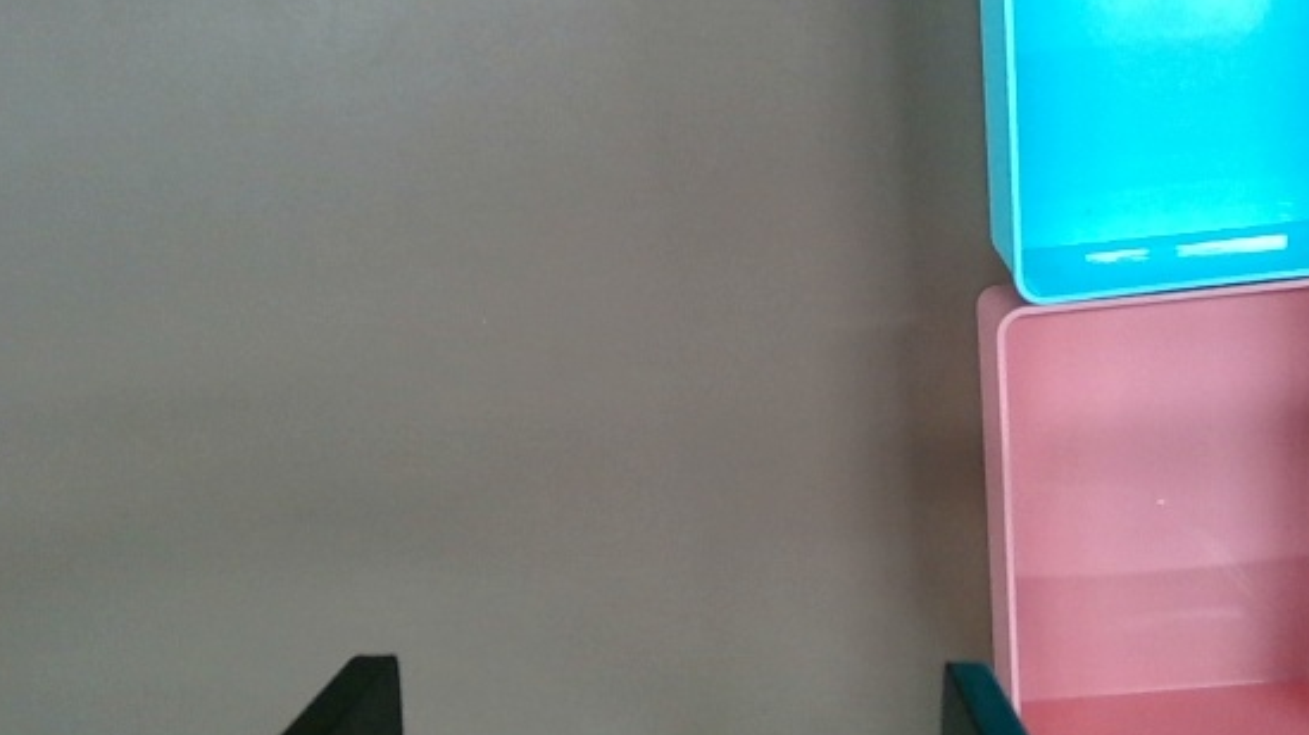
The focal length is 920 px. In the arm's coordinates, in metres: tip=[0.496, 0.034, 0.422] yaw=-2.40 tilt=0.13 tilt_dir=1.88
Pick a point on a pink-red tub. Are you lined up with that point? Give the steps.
Pink-red tub: at (1005, 557)
Where the gripper would land: (753, 285)
Gap right in the image ≈ 0.148 m
Gap up in the image ≈ -0.152 m
Image right, in the arm's axes = (cos(yaw), sin(yaw)) = (cos(-2.40), sin(-2.40)) = (-0.737, -0.675)
Image up, in the arm's axes = (-sin(yaw), cos(yaw)) = (0.675, -0.737)
Move = gap right × image right + gap up × image up = 0.148 × (-0.737, -0.675) + (-0.152) × (0.675, -0.737) = (-0.212, 0.012) m
New position = tip + move = (0.496, 0.034) + (-0.212, 0.012) = (0.284, 0.046) m
Distance to move = √((-0.212)² + 0.012²) = 0.212 m
Lined up (within 0.02 m)? 0.212 ≥ 0.02, so no
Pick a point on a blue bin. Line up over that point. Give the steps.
Blue bin: at (1005, 34)
Where the gripper would land: (753, 285)
Gap right in the image ≈ 0.128 m
Gap up in the image ≈ 0.139 m
Image right, in the arm's axes = (cos(yaw), sin(yaw)) = (cos(-2.40), sin(-2.40)) = (-0.737, -0.675)
Image up, in the arm's axes = (-sin(yaw), cos(yaw)) = (0.675, -0.737)
Move = gap right × image right + gap up × image up = 0.128 × (-0.737, -0.675) + 0.139 × (0.675, -0.737) = (-0.001, -0.189) m
New position = tip + move = (0.496, 0.034) + (-0.001, -0.189) = (0.495, -0.155) m
Distance to move = √((-0.001)² + (-0.189)²) = 0.189 m
Lined up to begin with (within 0.02 m)? 0.189 ≥ 0.02, so no
